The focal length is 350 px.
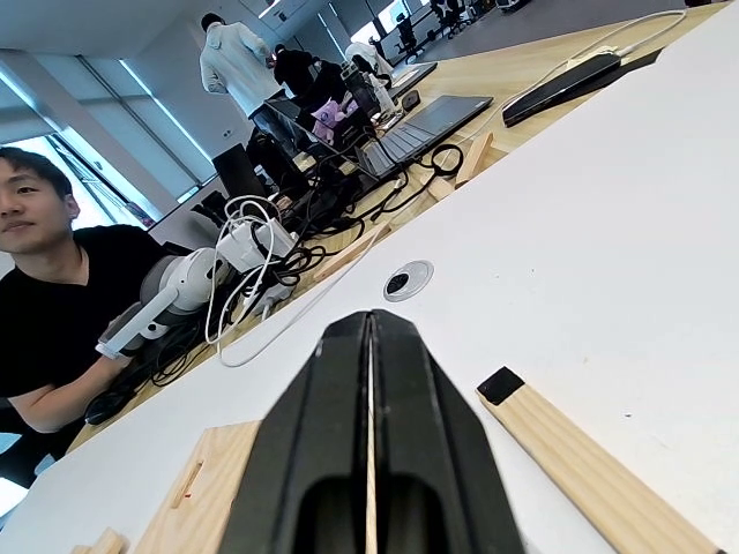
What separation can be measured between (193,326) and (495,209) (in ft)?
1.814

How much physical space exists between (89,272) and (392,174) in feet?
2.467

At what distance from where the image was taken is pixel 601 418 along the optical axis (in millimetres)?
166

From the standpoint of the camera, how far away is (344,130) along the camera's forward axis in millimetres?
1103

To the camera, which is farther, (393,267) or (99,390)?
(99,390)

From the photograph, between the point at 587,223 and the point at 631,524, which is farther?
the point at 587,223

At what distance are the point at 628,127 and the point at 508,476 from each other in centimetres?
32.9

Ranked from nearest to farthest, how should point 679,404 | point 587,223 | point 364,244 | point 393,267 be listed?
1. point 679,404
2. point 587,223
3. point 393,267
4. point 364,244

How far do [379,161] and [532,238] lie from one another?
0.534 meters

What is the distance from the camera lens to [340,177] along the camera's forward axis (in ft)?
2.677

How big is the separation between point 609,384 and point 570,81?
1.504 feet

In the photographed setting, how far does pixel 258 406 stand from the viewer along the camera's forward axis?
348mm

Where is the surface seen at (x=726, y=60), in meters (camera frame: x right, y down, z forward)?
(0.320, -0.212, 0.301)

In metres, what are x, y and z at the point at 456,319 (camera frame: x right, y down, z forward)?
(0.068, 0.017, 0.271)

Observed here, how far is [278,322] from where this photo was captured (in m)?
0.464

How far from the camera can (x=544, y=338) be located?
8.44 inches

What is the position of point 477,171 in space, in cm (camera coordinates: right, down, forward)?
(14.0, -16.3, 45.2)

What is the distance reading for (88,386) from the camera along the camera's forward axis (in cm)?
74.5

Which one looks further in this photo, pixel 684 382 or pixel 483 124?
pixel 483 124

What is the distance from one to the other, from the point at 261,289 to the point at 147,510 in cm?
30.0

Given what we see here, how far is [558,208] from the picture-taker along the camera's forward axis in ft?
0.967

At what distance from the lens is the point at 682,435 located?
0.144 meters

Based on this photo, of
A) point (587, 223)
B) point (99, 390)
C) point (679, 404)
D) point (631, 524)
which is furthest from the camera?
point (99, 390)
